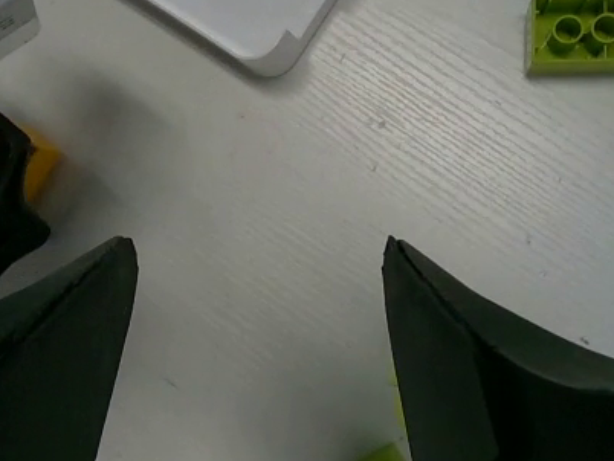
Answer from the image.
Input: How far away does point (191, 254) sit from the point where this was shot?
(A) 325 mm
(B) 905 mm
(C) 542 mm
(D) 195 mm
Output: (A) 325 mm
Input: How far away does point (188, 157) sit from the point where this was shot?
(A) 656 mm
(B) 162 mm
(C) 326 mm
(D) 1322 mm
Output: (C) 326 mm
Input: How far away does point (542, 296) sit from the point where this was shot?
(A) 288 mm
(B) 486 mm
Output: (A) 288 mm
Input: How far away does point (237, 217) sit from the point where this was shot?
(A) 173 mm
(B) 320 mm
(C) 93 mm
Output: (B) 320 mm
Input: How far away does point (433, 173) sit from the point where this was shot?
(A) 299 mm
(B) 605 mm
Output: (A) 299 mm
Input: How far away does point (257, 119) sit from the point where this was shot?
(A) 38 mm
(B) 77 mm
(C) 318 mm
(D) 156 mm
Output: (C) 318 mm
